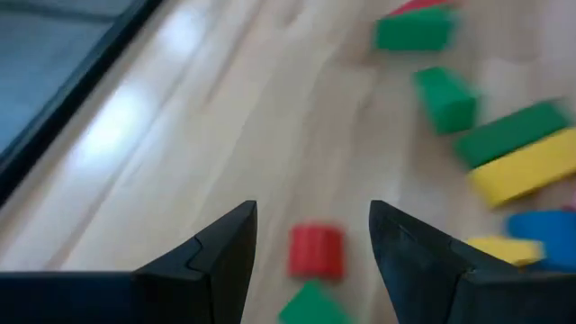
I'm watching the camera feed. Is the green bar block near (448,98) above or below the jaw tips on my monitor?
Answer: Above.
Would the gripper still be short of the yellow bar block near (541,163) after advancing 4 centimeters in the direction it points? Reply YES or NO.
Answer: YES.
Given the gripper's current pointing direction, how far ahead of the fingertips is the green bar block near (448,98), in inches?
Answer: ~4.6 inches.
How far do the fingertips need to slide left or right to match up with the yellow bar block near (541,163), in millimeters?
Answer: Right by 149 millimeters.
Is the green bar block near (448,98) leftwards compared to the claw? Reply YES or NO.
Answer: NO.
